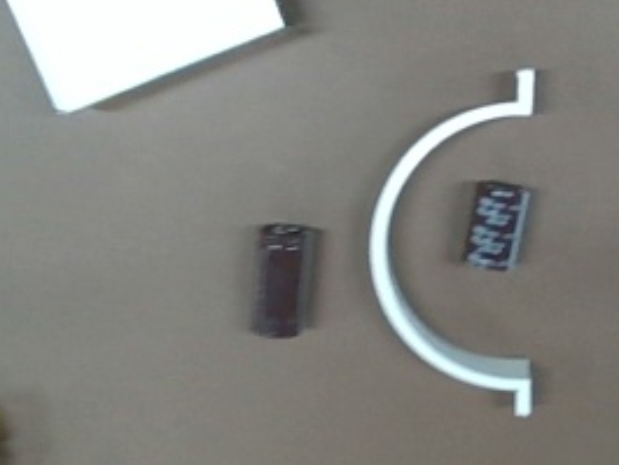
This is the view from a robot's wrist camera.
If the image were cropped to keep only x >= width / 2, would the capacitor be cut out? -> no
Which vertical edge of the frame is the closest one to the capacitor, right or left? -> right
